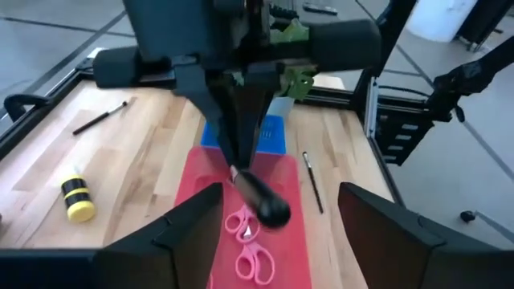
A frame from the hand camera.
<question>How do I reposition the tool tip sideways and up or down so it's aimed at the yellow bottle?
a) left 283 millimeters / up 149 millimeters b) left 283 millimeters / down 149 millimeters c) right 283 millimeters / up 149 millimeters d) right 283 millimeters / down 149 millimeters</question>
<answer>b</answer>
<question>Tell me how much farther the gripper must advance to line up with the yellow bottle.
a) 236 millimeters b) 153 millimeters c) 364 millimeters d) 100 millimeters</question>
<answer>a</answer>
